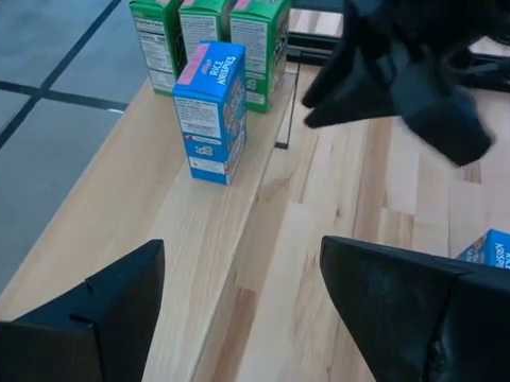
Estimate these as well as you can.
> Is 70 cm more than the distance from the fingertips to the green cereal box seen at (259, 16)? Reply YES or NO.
YES
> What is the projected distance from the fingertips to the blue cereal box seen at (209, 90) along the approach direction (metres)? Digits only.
0.188
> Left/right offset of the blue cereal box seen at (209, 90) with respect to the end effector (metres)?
left by 0.010
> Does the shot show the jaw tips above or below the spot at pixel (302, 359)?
above
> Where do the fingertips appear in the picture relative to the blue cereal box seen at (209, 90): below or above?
below
